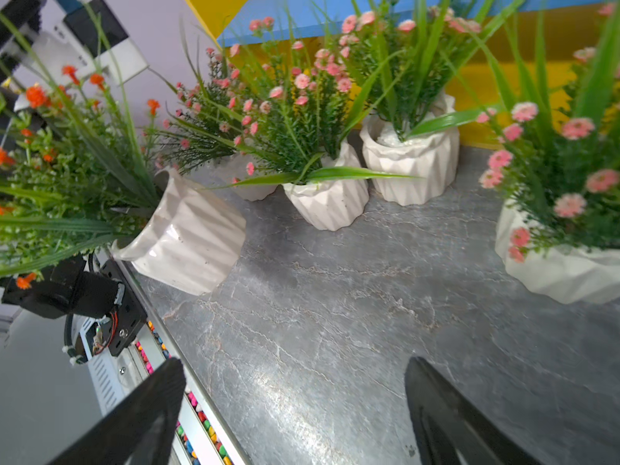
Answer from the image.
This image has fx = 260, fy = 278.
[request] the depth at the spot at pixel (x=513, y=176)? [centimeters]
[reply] 15.0 centimeters
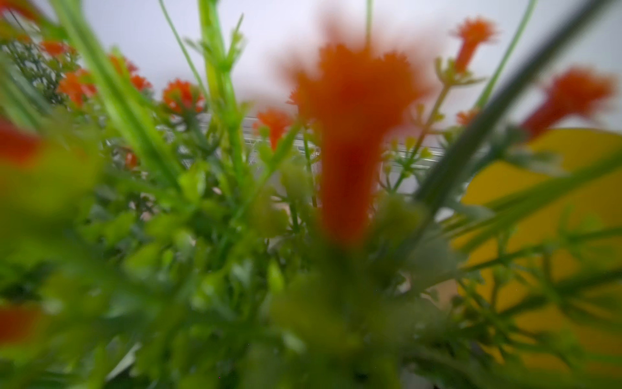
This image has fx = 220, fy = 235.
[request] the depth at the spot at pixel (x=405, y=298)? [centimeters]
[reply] 7.1 centimeters
